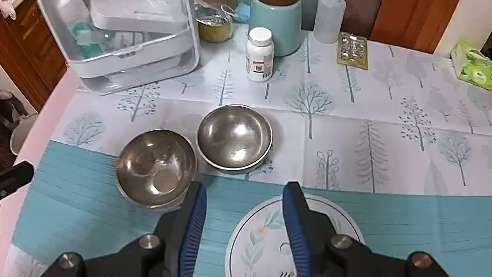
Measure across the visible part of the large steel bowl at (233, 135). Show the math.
True size ~ 10.9 cm
Opposite edges: (196, 138), (272, 138)
Size in pixels = 272 - 196 = 76 px
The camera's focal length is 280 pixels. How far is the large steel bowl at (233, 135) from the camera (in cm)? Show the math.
Distance = focal length * true size / size in pixels = 280 * 10.9 / 76 = 40.2 cm
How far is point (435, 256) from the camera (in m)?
0.32
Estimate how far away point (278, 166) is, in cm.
42.5
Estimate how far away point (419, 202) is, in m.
0.38
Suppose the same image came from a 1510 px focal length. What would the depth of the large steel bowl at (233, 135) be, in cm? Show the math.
Distance = focal length * true size / size in pixels = 1510 * 10.9 / 76 = 216.6 cm
